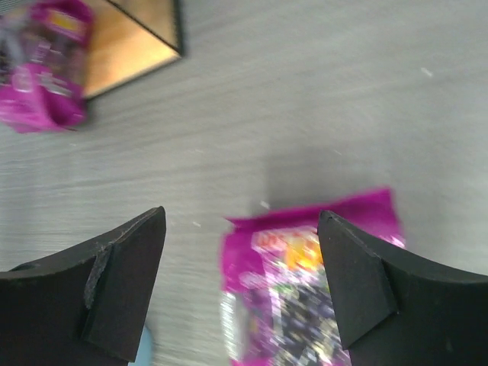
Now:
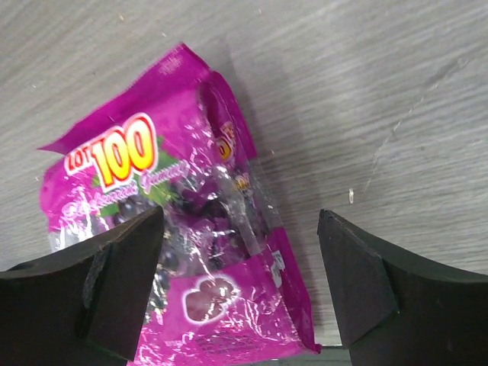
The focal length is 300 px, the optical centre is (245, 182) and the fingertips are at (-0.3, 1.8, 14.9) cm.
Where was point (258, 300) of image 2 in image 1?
out of view
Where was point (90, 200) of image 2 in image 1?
[269, 276]
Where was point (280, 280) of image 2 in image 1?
out of view
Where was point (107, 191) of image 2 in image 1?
[288, 274]
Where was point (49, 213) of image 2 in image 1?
[225, 274]
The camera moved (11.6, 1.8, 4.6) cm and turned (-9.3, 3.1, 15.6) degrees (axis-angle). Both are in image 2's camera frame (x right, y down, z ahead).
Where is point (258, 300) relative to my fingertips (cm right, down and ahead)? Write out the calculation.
Match in image 1: out of view, so can't triangulate
Depth by eye ~ 15.3 cm
Right of the camera = (x - centre x) * depth / focal length = (258 - 245) * 15.3 / 300 = 0.7 cm
Down from the camera = (y - centre y) * depth / focal length = (300 - 182) * 15.3 / 300 = 6.0 cm
Offset = (right, down, depth) - fingertips = (0.7, 6.0, 15.3) - (-0.3, 1.8, 14.9) = (1.0, 4.2, 0.4) cm
Would closing now pinch that exact spot? no
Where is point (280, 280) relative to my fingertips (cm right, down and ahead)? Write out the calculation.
Match in image 1: out of view, so can't triangulate
Depth by eye ~ 16.0 cm
Right of the camera = (x - centre x) * depth / focal length = (280 - 245) * 16.0 / 300 = 1.9 cm
Down from the camera = (y - centre y) * depth / focal length = (280 - 182) * 16.0 / 300 = 5.2 cm
Offset = (right, down, depth) - fingertips = (1.9, 5.2, 16.0) - (-0.3, 1.8, 14.9) = (2.2, 3.4, 1.1) cm
Would closing now pinch that exact spot? no
